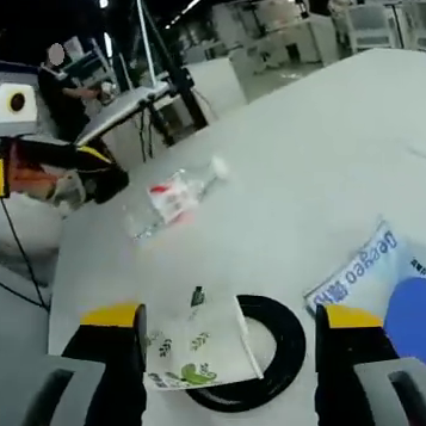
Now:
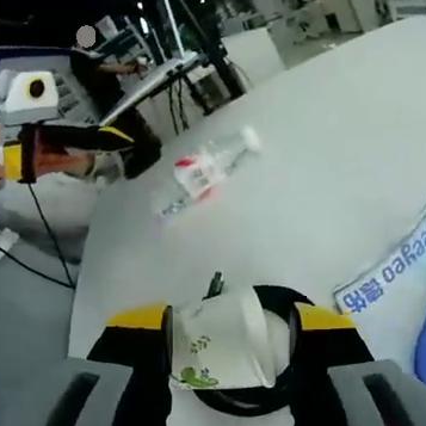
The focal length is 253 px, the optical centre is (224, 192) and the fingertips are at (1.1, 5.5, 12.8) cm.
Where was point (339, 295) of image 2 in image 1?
[310, 297]
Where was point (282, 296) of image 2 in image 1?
[262, 304]
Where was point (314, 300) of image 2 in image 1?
[287, 303]
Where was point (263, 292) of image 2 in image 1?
[244, 301]
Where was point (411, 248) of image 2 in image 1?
[368, 255]
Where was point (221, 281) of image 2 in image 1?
[201, 293]
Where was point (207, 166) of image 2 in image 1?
[180, 192]
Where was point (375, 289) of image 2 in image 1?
[340, 290]
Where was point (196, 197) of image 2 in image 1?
[169, 221]
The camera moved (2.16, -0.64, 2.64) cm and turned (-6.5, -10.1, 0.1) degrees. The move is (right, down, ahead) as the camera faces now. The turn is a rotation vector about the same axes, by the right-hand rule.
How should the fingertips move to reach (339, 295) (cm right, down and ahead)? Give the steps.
Match in image 1: (310, 297)
Lens distortion: significant, but it mostly cancels in the depth
Corrected for the turn = (310, 297) rotated by (6.5, 10.1, -0.1) degrees = (359, 271)
Disparity in y = 271 - 295 = -24 px
Pixels from centre = 271 - 192 = 79 px
Depth = (focal length · move down - pixels from centre · move ahead) / disparity = (253 · (-0.64) - 79 · 2.64) / (-24) = (-161.92 - 208.56) / (-24) = -370.48 / (-24) = 15.4 cm
Right of the camera ≈ 8.0 cm
Down from the camera ≈ 7.3 cm
From the fingertips = (right, down, depth) - fingertips = (8.0, 7.3, 15.4) - (1.1, 5.5, 12.8) = (6.9, 1.8, 2.6) cm
Between the fingers? no
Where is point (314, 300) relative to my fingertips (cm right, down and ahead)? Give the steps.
Match in image 1: (287, 303)
Lens distortion: significant, but it mostly cancels in the depth
Corrected for the turn = (287, 303) rotated by (6.5, 10.1, -0.1) degrees = (333, 276)
Disparity in y = 276 - 300 = -24 px
Pixels from centre = 276 - 192 = 84 px
Depth = (focal length · move down - pixels from centre · move ahead) / disparity = (253 · (-0.64) - 84 · 2.64) / (-24) = (-161.92 - 221.76) / (-24) = -383.68 / (-24) = 16.0 cm
Right of the camera ≈ 6.3 cm
Down from the camera ≈ 7.7 cm
From the fingertips = (right, down, depth) - fingertips = (6.3, 7.7, 16.0) - (1.1, 5.5, 12.8) = (5.2, 2.2, 3.2) cm
Between the fingers? no
